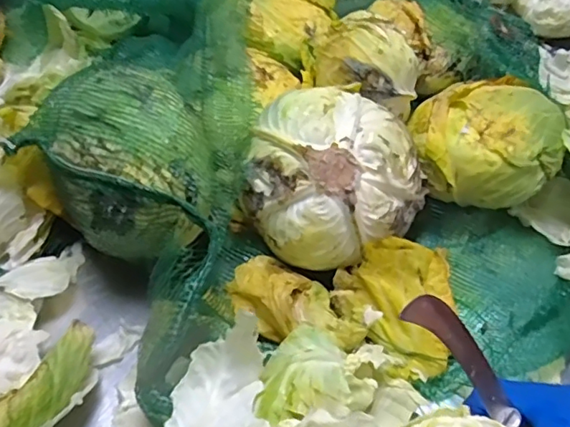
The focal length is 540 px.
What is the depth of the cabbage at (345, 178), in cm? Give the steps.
Edges: (244, 192), (426, 192)
Real size ≈ 18.9 cm
Size in the image = 426 - 244 = 182 px
Distance from the camera = focal length × real size / size in the image = 540 × 18.9 / 182 = 56.1 cm
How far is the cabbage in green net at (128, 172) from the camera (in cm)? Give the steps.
Edges: (73, 74), (186, 243)
Real size ≈ 20.5 cm
Size in the image = √((186 - 73)² + (243 - 74)²) = 203 px
Distance from the camera = focal length × real size / size in the image = 540 × 20.5 / 203 = 54.5 cm
